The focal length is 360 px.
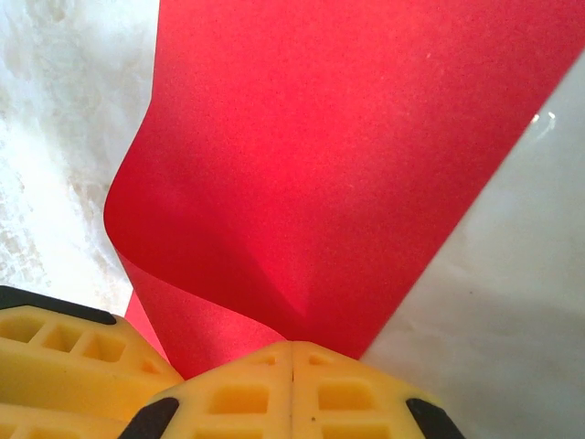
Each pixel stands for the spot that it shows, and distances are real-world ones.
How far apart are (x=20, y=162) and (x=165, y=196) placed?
0.165 meters

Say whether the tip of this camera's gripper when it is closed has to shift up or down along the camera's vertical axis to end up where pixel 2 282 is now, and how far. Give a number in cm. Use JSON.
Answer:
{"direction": "down", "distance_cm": 2.7}

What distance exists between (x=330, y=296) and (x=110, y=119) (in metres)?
0.106

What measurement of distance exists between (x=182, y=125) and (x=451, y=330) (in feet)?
0.284

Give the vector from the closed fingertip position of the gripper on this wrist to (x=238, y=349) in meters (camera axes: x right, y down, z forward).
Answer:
(-0.018, 0.005, 0.022)

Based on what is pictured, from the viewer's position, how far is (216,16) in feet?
0.278

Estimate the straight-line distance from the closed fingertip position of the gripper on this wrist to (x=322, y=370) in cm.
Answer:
2.1

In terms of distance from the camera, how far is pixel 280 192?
0.286ft

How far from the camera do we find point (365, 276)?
80 mm

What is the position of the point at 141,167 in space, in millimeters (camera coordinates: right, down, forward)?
(-51, -19, 122)

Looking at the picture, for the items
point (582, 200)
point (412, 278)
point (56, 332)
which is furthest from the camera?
point (56, 332)

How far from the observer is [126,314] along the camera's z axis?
0.575 feet

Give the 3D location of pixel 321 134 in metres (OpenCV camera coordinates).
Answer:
(0.006, -0.019, 0.076)

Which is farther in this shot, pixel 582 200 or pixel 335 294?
pixel 335 294

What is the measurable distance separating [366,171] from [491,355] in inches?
1.65

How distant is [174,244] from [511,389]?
3.97 inches

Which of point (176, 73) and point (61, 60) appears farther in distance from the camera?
point (61, 60)

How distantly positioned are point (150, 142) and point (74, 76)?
0.059 metres

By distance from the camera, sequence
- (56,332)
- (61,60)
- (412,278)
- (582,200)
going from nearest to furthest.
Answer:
(582,200) < (412,278) < (56,332) < (61,60)

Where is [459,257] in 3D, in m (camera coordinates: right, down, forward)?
(0.030, 0.006, 0.065)

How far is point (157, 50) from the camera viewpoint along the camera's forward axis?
0.337 feet

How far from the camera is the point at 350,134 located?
0.071 m

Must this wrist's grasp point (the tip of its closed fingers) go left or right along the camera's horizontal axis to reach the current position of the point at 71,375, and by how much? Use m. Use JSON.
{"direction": "left", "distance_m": 0.055}

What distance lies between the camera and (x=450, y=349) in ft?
0.235

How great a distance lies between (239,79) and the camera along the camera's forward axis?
0.280 ft

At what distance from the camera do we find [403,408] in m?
0.060
